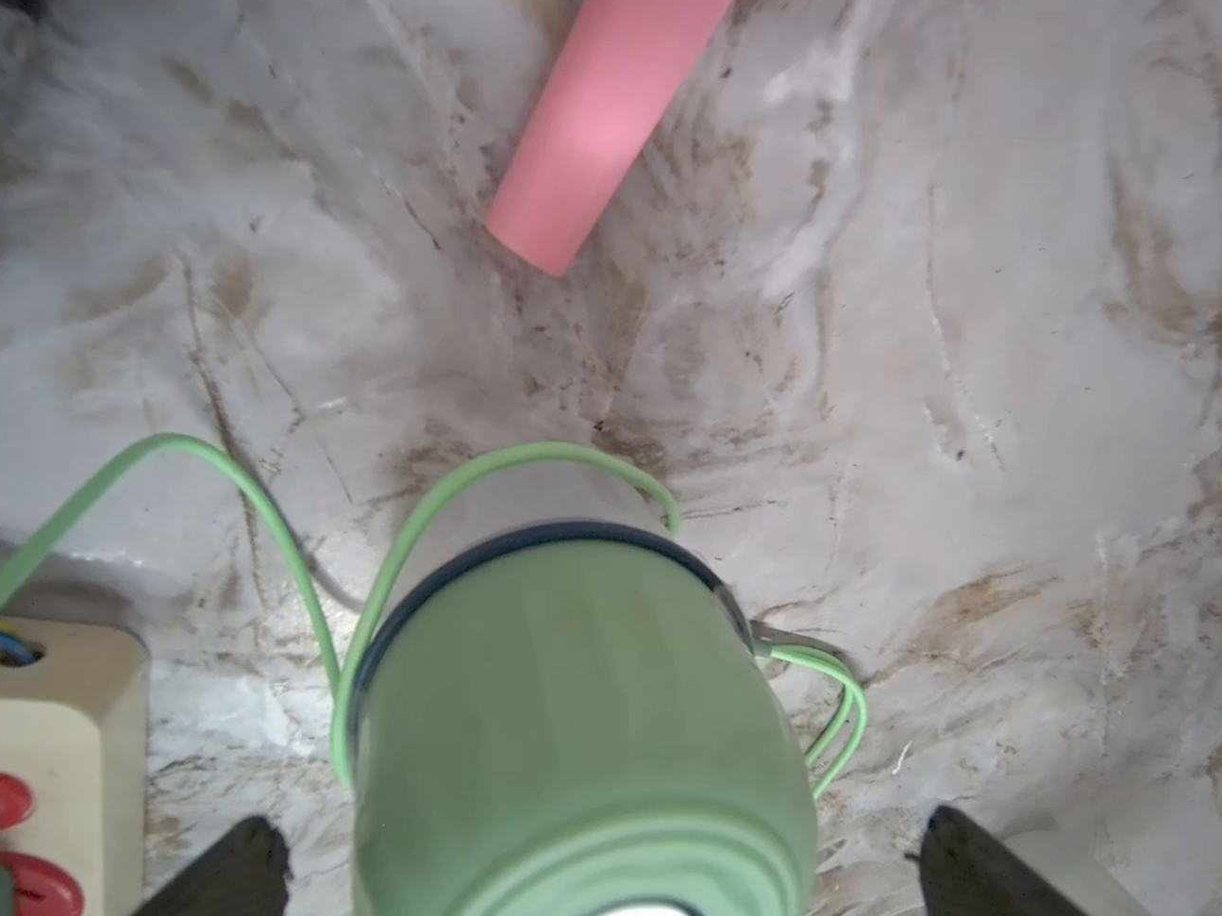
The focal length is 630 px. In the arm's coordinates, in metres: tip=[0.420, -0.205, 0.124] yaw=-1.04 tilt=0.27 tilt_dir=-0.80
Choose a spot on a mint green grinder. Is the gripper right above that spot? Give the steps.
Mint green grinder: pixel (581, 757)
Where the gripper would land: (602, 843)
Gap right in the picture ≈ -0.003 m
Gap up in the picture ≈ 0.015 m
Picture right, in the arm's axes = (cos(yaw), sin(yaw)) = (cos(-1.04), sin(-1.04)) = (0.506, -0.862)
Picture up, in the arm's axes = (-sin(yaw), cos(yaw)) = (0.862, 0.506)
Move = gap right * picture right + gap up * picture up = -0.003 * (0.506, -0.862) + 0.015 * (0.862, 0.506) = (0.011, 0.010) m
Target = tip + move = (0.420, -0.205) + (0.011, 0.010) = (0.431, -0.195) m
Distance to move = sqrt(0.011^2 + 0.010^2) = 0.015 m
Lined up (within 0.02 m)? 0.015 < 0.02, so yes
